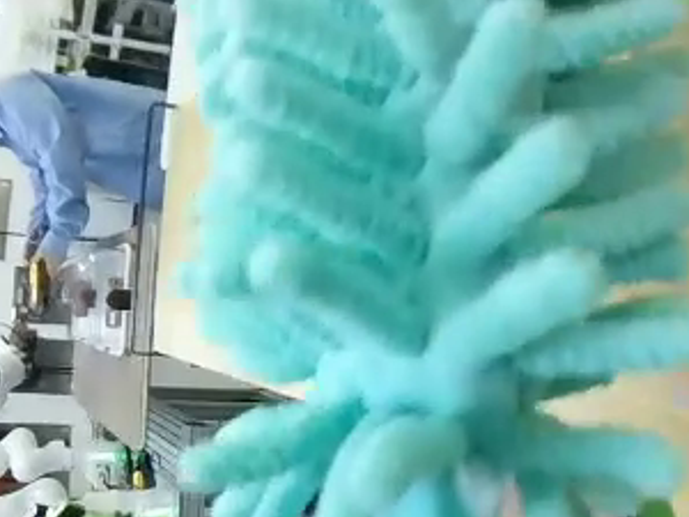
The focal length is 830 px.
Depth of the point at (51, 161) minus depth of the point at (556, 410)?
187 centimeters
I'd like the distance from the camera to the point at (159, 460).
242 centimeters
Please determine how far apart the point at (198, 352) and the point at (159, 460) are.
200 centimeters
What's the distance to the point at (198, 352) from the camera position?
55 centimeters
